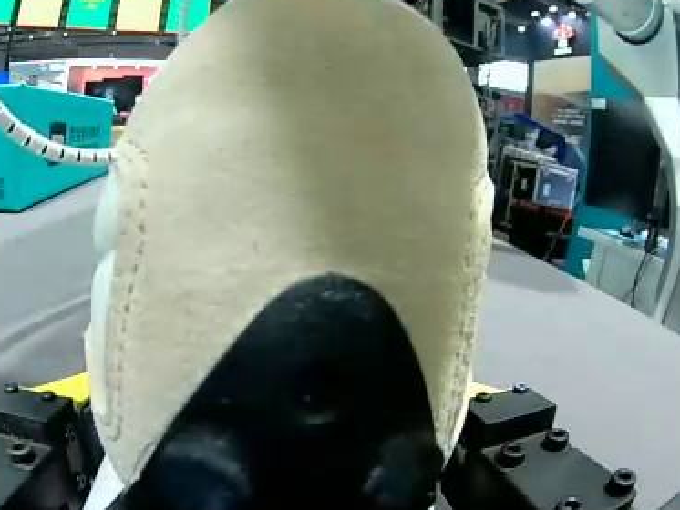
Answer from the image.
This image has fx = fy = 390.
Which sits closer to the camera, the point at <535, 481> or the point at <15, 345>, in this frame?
That's the point at <535, 481>.
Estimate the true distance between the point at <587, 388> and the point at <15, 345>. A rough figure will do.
About 287 millimetres, straight-line.
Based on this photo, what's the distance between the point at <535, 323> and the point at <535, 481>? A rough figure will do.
About 220 millimetres, straight-line.
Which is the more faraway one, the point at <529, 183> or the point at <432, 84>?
I think the point at <529, 183>.
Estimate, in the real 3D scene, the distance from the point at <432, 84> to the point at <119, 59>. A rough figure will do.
~5311 millimetres
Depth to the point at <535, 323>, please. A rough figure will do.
The point at <535, 323> sits about 251 millimetres away.
